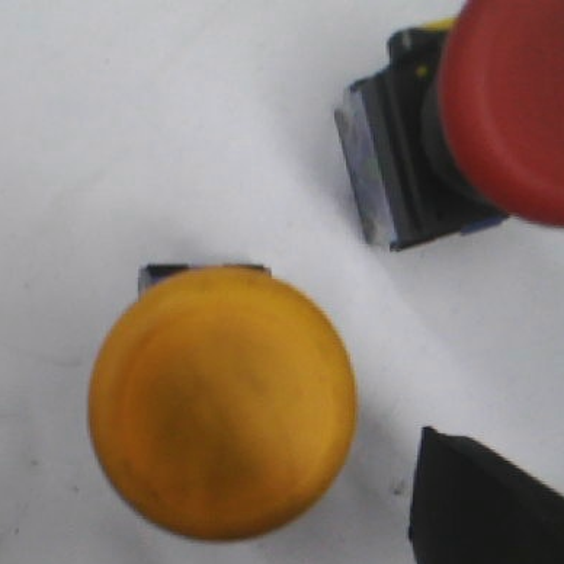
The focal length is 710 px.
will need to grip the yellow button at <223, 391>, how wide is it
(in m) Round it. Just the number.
0.04

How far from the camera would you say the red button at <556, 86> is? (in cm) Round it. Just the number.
10

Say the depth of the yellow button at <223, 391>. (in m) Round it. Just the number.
0.10

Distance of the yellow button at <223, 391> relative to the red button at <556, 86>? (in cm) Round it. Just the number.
6

